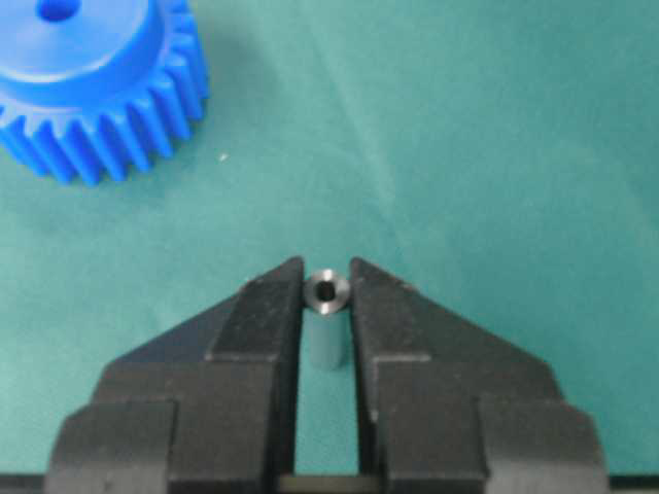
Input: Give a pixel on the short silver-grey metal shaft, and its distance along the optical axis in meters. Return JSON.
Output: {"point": [327, 318], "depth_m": 0.146}
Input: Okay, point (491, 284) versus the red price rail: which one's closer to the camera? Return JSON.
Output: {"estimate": null}
